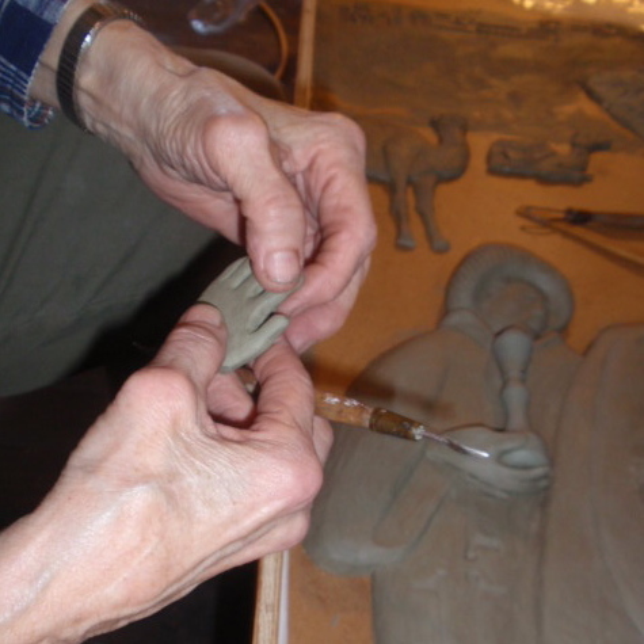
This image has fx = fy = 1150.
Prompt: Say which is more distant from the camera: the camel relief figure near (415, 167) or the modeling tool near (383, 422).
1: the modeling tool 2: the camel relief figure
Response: 2

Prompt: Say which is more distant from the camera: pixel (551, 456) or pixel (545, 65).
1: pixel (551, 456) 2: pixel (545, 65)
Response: 2

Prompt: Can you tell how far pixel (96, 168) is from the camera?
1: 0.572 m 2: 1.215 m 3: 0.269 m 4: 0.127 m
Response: 1

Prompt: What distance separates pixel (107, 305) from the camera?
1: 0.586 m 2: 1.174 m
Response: 1

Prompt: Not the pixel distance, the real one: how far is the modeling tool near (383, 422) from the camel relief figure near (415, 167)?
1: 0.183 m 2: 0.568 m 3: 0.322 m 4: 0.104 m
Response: 3

